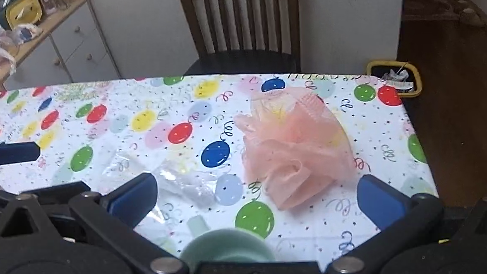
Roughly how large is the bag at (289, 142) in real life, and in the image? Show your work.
Physical span ≈ 12.4 cm
Endpoints: (268, 91), (312, 196)
Span in pixels = √((312 − 268)² + (196 − 91)²) = 114 px
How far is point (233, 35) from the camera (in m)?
1.189
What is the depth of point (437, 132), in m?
1.255
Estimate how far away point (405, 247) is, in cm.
6.9
